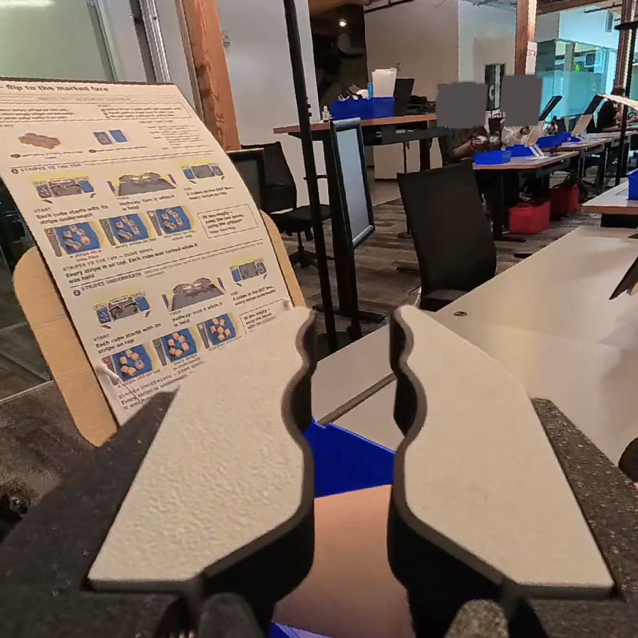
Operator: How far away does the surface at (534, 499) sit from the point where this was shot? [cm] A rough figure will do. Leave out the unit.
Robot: 7
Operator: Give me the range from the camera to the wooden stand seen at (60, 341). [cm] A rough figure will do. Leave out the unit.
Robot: 54
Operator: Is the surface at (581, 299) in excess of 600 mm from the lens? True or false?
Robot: true
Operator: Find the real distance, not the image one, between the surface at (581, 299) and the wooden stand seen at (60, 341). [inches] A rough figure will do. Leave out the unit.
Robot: 47
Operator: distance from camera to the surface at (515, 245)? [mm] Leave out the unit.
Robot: 4513
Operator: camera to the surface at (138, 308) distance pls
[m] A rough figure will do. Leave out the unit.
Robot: 0.58
